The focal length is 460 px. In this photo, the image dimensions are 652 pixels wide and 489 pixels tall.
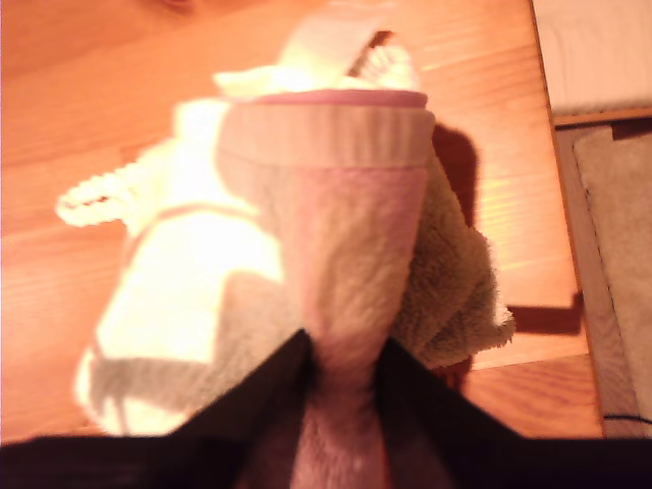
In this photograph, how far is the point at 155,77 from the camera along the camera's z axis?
0.743 feet

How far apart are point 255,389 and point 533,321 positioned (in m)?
0.164

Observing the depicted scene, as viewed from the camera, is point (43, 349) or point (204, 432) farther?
point (43, 349)

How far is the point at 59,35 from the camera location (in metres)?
0.231

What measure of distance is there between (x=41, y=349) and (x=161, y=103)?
0.148m

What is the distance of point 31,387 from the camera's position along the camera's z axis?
0.256m

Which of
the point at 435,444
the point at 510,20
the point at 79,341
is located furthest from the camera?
the point at 79,341

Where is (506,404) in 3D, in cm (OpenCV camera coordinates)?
(8.3, 7.6, 22.1)

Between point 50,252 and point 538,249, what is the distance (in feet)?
0.801

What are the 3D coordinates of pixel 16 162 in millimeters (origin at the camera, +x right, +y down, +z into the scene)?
(-164, -43, 242)

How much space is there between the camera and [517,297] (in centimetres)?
21.6

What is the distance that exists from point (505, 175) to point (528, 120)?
0.084ft

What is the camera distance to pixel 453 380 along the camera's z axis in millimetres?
224

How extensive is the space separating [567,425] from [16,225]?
11.56 inches

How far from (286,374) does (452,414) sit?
3.6 cm

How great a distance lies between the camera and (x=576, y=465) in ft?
0.176

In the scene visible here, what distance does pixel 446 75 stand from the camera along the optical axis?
209 millimetres

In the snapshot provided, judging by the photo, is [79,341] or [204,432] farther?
[79,341]

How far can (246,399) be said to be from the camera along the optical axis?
90 millimetres

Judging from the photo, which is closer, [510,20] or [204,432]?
[204,432]

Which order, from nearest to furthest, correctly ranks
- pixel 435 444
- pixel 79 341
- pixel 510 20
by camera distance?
1. pixel 435 444
2. pixel 510 20
3. pixel 79 341

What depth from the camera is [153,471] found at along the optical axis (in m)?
0.053

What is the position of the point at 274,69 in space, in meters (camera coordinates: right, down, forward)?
(-0.027, -0.081, 0.216)
